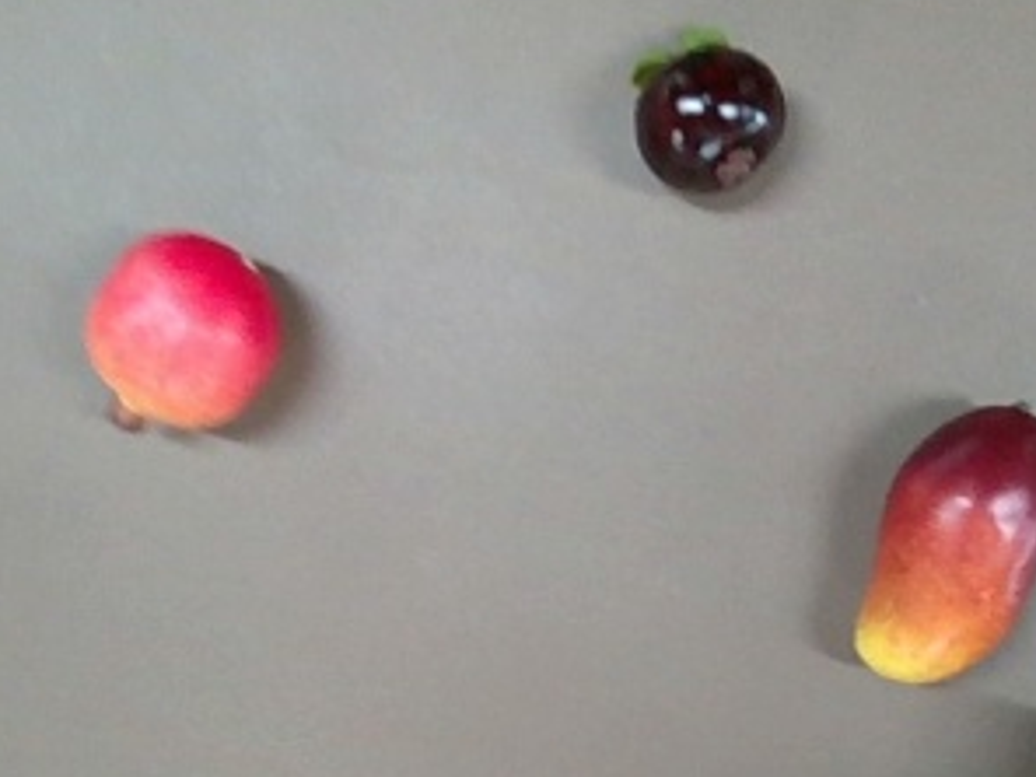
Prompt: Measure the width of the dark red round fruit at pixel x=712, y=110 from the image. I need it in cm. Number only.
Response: 5.9

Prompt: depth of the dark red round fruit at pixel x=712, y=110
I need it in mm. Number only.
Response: 534

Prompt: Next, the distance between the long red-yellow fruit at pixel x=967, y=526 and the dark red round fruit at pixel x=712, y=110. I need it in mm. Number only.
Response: 193

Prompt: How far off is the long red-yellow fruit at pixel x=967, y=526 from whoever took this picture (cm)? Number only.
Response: 53.6

